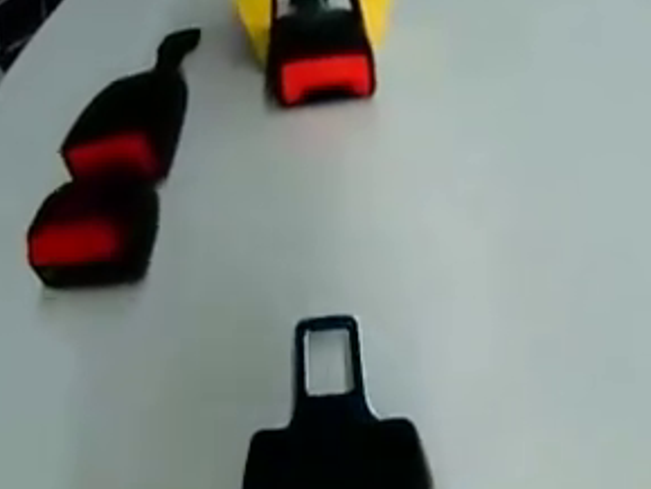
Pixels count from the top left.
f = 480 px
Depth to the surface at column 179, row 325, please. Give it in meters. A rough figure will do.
Approximately 0.17 m
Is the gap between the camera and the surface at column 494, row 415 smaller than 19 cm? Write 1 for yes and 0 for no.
1
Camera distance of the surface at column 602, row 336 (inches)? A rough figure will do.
Approximately 6 in
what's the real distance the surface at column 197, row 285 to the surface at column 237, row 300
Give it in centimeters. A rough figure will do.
Approximately 2 cm
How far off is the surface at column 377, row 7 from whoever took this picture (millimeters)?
Approximately 239 mm
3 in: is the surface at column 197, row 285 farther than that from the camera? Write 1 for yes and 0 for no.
1
